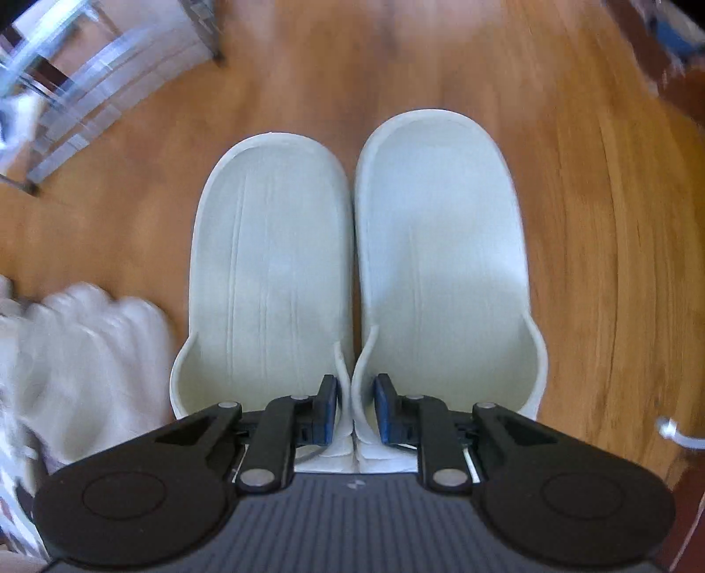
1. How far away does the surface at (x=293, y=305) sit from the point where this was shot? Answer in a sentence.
It's 161 millimetres away.
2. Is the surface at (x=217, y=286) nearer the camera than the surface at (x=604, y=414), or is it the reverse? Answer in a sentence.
The surface at (x=217, y=286) is in front.
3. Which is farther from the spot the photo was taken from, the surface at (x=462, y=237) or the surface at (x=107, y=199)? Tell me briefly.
Farther: the surface at (x=107, y=199)
